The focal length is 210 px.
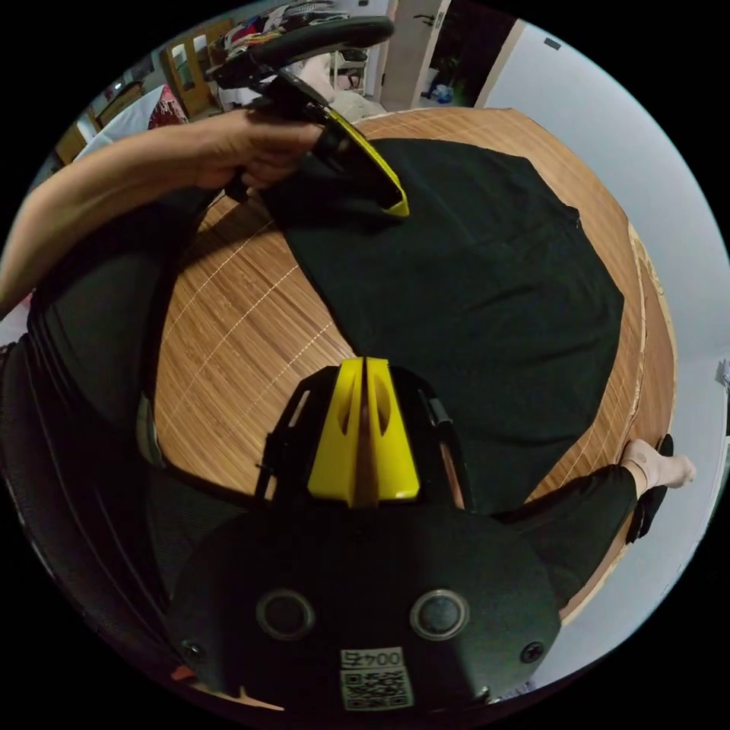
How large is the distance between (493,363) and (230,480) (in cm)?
43.2

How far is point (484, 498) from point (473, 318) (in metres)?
0.280

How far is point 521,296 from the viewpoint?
289 mm

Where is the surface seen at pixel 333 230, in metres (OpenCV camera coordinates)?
(-0.049, -0.208, 0.275)

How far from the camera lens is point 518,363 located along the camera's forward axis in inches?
11.10

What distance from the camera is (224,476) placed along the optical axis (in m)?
0.258

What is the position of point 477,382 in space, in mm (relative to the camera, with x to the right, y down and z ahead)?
(158, 17, 274)

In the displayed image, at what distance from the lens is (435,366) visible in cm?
26.9

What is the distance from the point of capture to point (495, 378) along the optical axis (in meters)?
0.277

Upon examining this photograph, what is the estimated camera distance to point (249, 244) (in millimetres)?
271

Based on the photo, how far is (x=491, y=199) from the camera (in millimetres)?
303

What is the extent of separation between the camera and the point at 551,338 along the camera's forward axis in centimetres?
29.0

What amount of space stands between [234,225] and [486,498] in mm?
615

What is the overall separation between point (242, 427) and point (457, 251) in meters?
0.414

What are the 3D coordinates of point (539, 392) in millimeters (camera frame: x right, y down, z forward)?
(291, 38, 283)

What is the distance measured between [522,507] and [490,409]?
22.8cm

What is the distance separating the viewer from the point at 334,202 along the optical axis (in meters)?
0.277

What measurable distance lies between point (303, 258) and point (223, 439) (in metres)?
0.288
